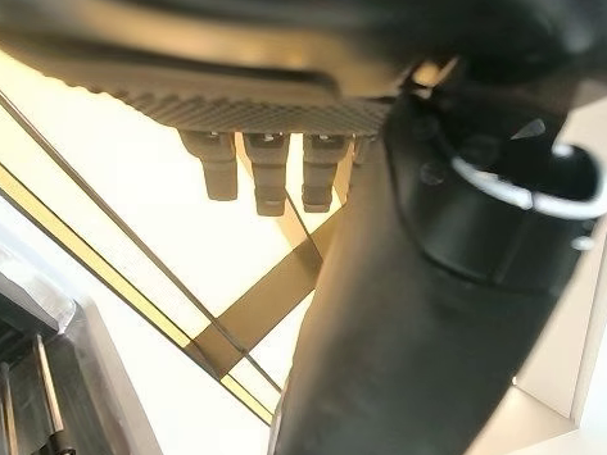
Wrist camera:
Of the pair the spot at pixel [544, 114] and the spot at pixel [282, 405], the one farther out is the spot at pixel [282, 405].
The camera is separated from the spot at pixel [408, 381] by 6.4cm.
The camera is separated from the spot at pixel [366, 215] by 6.0cm.
